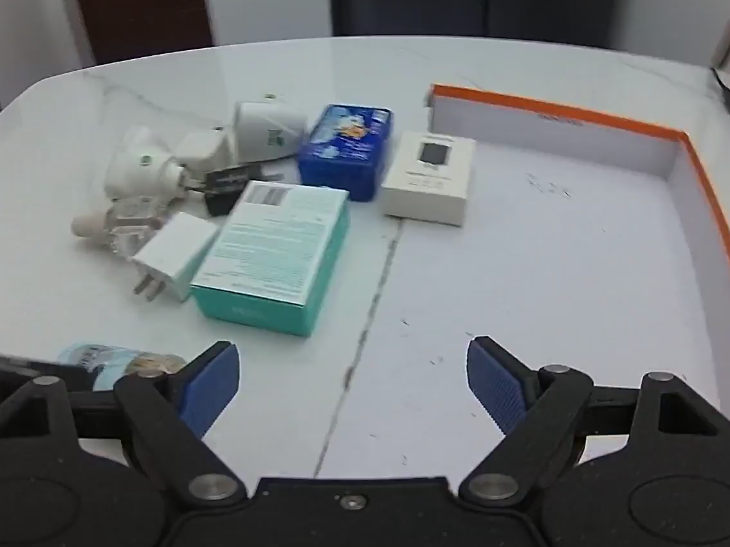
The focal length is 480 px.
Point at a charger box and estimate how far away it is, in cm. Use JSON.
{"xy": [265, 274], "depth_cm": 27.1}
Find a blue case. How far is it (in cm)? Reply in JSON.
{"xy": [344, 152], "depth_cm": 35.2}
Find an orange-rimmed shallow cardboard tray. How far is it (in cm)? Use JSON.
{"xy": [594, 256], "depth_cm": 30.3}
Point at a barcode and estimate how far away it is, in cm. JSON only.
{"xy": [265, 195], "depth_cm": 32.1}
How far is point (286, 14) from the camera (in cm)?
126.6
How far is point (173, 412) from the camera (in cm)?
7.5
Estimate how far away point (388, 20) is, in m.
1.301
